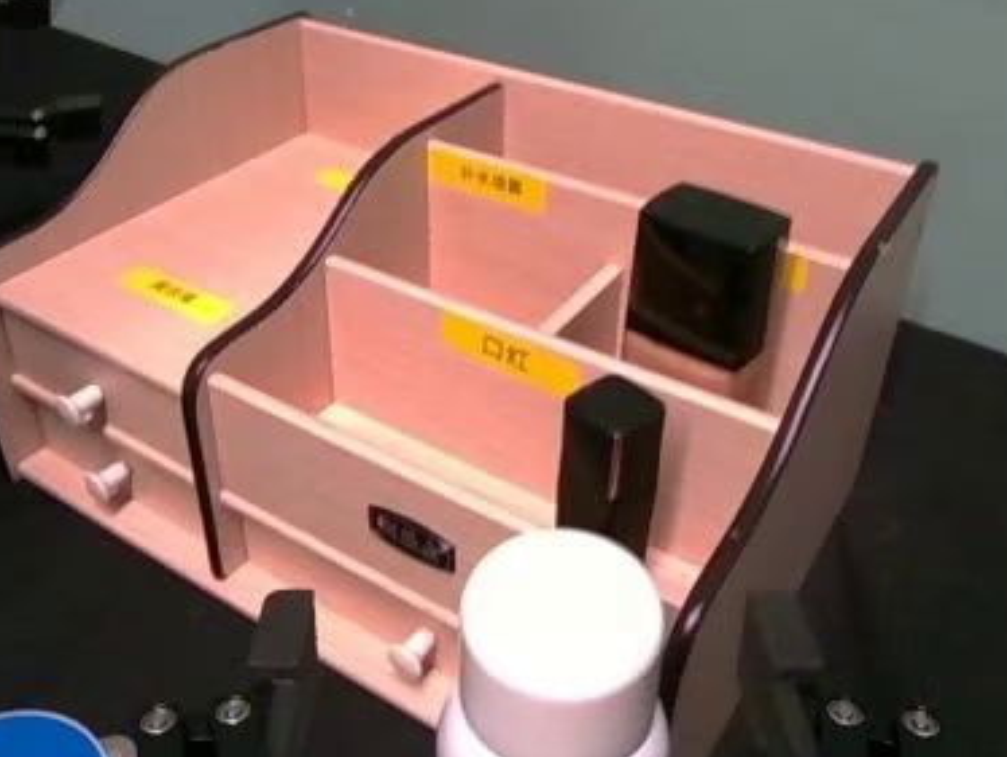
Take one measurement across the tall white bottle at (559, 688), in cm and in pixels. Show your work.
Actual span ≈ 3.3 cm
Opposite edges: (459, 688), (655, 688)
Span in pixels = 655 - 459 = 196 px
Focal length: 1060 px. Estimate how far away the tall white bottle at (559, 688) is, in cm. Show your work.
Depth = focal length · actual span / span in pixels = 1060 · 3.3 / 196 = 17.8 cm
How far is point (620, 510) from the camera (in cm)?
26.7
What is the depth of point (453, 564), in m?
0.292
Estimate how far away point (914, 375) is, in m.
0.475
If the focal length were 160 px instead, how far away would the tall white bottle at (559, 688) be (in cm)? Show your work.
Depth = focal length · actual span / span in pixels = 160 · 3.3 / 196 = 2.7 cm
